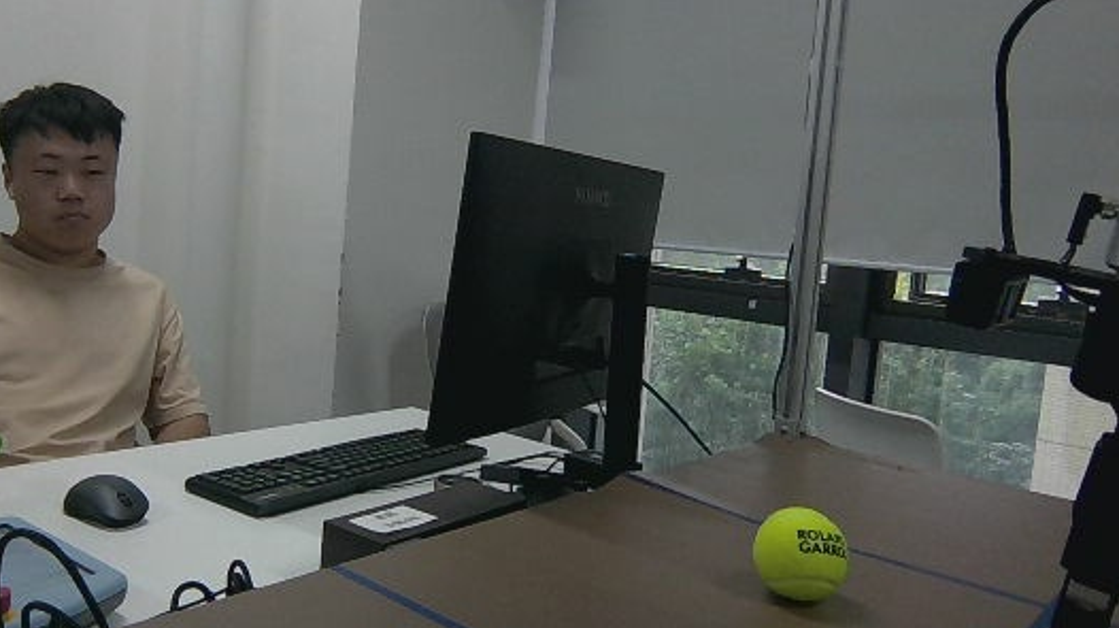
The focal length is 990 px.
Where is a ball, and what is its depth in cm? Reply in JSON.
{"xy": [798, 543], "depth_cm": 71.8}
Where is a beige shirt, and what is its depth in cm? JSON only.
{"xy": [56, 356], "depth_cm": 159.9}
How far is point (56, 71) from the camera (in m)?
2.451
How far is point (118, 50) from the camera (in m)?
2.558
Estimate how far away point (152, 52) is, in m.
2.633
